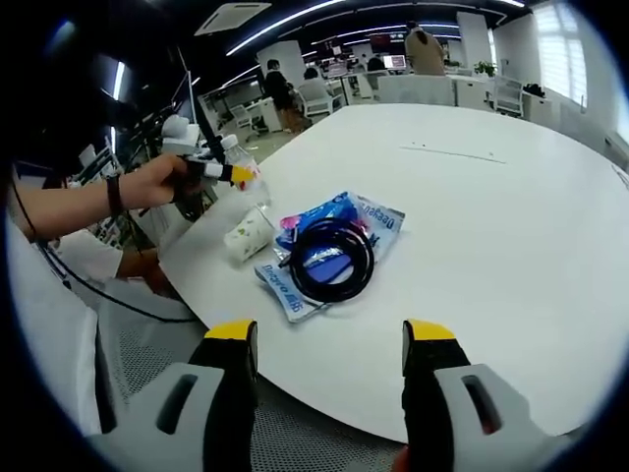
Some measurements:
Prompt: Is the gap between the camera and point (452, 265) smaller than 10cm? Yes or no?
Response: no

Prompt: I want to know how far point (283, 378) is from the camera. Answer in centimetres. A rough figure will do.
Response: 19cm

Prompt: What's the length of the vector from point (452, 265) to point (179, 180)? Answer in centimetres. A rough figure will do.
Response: 44cm

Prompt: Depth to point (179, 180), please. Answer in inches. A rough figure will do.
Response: 11in

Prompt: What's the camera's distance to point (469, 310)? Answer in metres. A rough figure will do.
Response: 0.19m

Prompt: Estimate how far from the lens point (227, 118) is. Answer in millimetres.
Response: 4342mm

